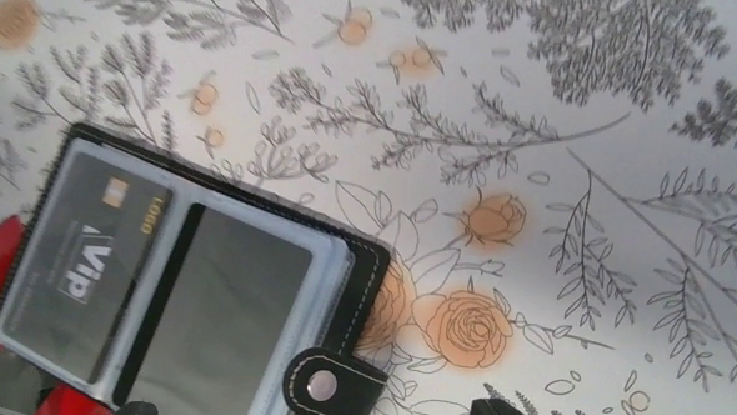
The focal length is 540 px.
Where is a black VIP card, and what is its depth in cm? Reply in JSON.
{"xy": [71, 293], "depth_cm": 22.4}
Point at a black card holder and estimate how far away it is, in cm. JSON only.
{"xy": [340, 409], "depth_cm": 17.0}
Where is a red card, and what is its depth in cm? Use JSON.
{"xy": [71, 414], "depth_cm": 22.7}
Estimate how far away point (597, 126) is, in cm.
18.2
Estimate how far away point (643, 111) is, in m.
0.179
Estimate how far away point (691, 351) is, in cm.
16.7
